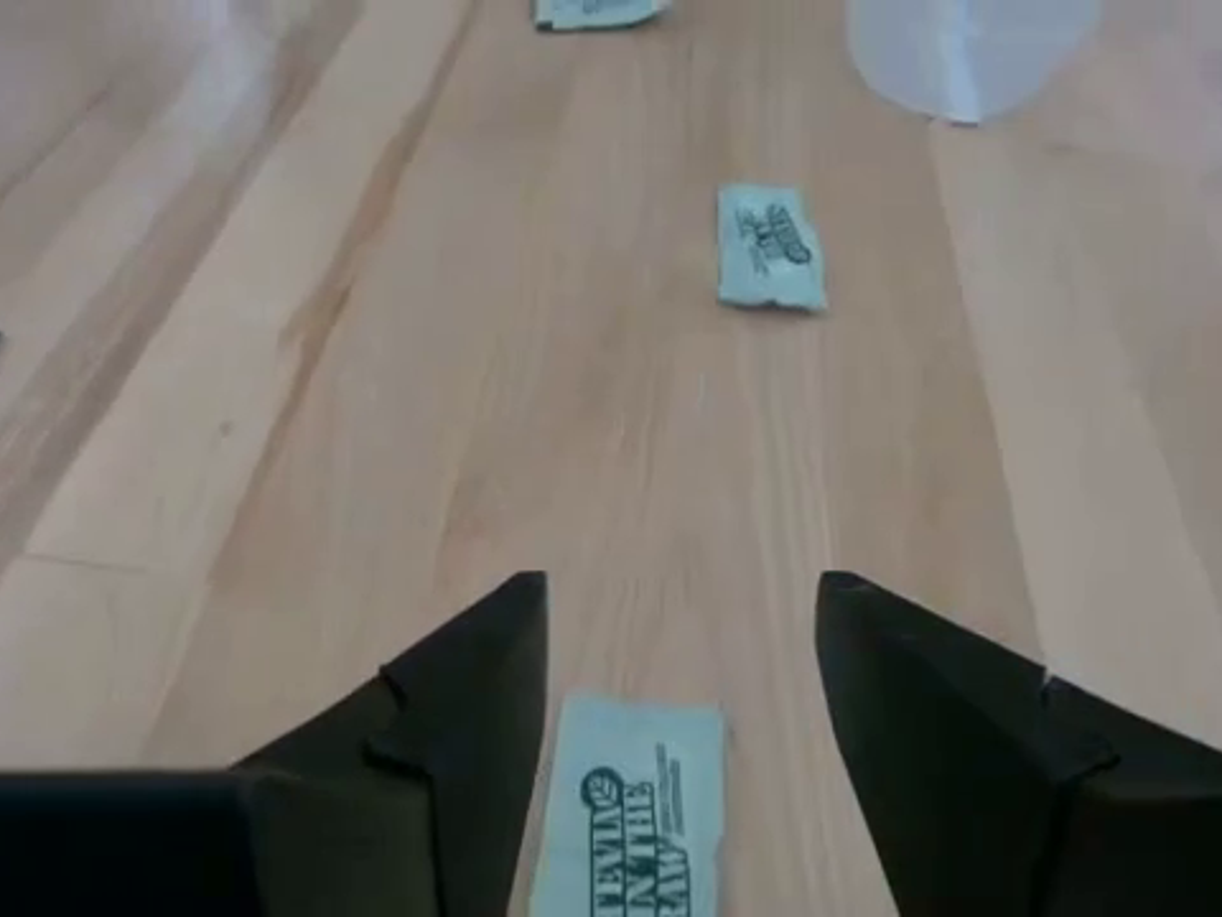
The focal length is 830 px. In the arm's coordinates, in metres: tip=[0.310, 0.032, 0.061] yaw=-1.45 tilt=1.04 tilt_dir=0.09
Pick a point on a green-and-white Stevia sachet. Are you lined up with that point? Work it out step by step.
Green-and-white Stevia sachet: at (637, 778)
Where the gripper would land, going straight down: (628, 792)
Gap right in the image ≈ 0.002 m
Gap up in the image ≈ 0.003 m
Image right, in the arm's axes = (cos(yaw), sin(yaw)) = (cos(-1.45), sin(-1.45)) = (0.121, -0.993)
Image up, in the arm's axes = (-sin(yaw), cos(yaw)) = (0.993, 0.121)
Move = gap right · image right + gap up · image up = 0.002 · (0.121, -0.993) + 0.003 · (0.993, 0.121) = (0.003, -0.002) m
New position = tip + move = (0.310, 0.032) + (0.003, -0.002) = (0.313, 0.030) m
Distance to move = √(0.003² + (-0.002)²) = 0.004 m
Lined up (within 0.02 m)? 0.004 < 0.02, so yes
